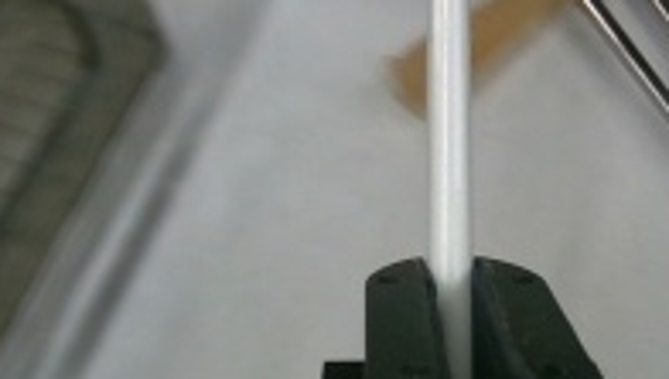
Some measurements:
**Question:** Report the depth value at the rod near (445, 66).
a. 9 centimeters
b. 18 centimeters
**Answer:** a.

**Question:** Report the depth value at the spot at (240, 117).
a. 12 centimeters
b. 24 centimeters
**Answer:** b.

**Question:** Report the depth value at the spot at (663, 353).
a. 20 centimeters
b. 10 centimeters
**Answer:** a.

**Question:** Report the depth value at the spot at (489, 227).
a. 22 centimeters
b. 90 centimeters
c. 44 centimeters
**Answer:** a.

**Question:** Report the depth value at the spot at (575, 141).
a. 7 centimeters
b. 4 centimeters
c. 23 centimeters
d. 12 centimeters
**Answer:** c.

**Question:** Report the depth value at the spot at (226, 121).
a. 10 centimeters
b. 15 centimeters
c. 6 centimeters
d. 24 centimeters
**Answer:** d.

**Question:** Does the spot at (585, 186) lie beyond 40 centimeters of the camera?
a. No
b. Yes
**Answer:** a.

